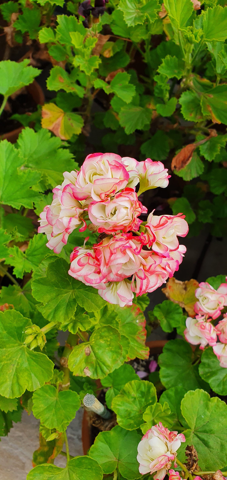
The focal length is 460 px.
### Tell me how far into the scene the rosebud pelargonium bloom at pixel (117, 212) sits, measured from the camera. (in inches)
Roughly 10.8 in.

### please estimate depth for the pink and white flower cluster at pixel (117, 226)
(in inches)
Roughly 10.9 in.

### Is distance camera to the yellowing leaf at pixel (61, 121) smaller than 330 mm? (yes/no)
No.

